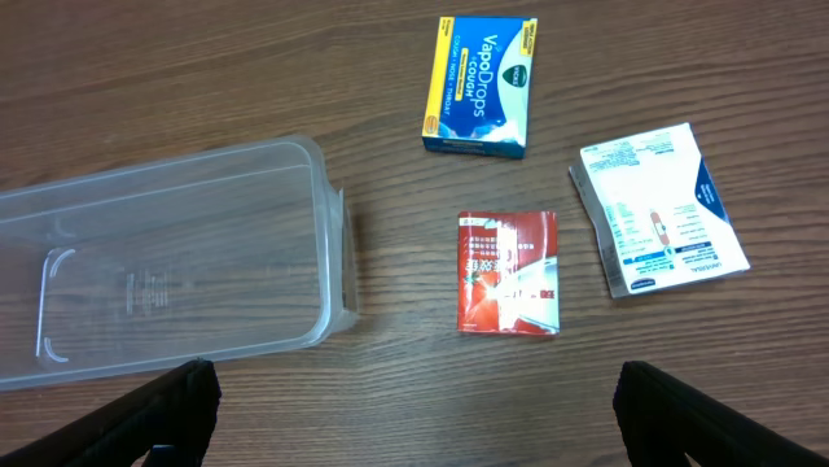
the red packet at (508, 240), width
about 6.7cm
Need depth of the container at (176, 257) from the camera.
about 37.2cm
So how far is the white box at (669, 244) from the blue box at (476, 117)?
about 16.3cm
